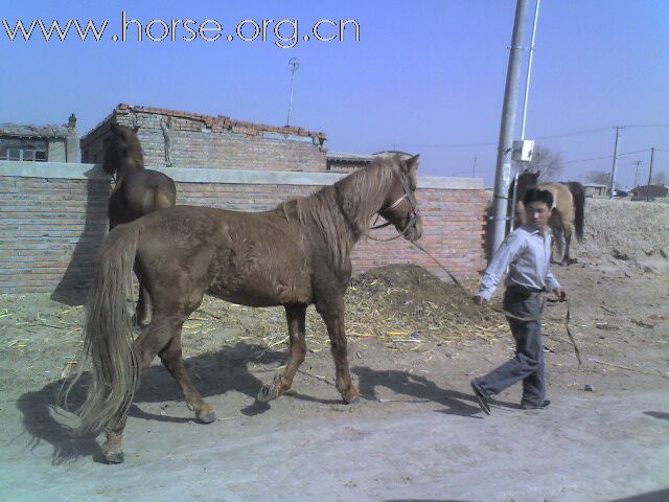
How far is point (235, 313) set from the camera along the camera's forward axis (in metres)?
7.50

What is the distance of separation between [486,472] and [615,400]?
2.24 meters

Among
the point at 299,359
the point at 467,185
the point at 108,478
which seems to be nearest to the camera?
the point at 108,478

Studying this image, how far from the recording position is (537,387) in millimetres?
4801

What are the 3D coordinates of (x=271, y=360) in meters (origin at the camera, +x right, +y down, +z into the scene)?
(-0.69, 1.20, 6.04)

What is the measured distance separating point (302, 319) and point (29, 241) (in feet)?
16.6

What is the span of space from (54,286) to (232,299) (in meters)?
4.86

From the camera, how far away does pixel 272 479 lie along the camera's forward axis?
134 inches

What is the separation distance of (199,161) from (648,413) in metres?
14.1

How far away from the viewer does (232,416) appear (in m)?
4.64

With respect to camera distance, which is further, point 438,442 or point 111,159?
point 111,159

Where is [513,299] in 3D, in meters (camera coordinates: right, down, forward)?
(1.54, 0.42, 4.72)

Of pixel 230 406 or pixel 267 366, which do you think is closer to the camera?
pixel 230 406

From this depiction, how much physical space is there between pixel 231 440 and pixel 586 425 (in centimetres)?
277

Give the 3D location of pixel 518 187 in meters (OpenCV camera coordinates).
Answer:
(3.90, -1.34, 11.65)

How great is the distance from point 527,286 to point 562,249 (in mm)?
7956

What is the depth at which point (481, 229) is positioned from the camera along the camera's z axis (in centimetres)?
1020

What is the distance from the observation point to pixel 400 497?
3.17 meters

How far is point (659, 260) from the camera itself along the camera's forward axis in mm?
11625

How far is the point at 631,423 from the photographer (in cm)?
441

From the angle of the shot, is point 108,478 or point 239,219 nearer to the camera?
point 108,478

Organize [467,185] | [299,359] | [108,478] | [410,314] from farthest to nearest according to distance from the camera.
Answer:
1. [467,185]
2. [410,314]
3. [299,359]
4. [108,478]

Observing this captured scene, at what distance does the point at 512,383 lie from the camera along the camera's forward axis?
4.66 meters
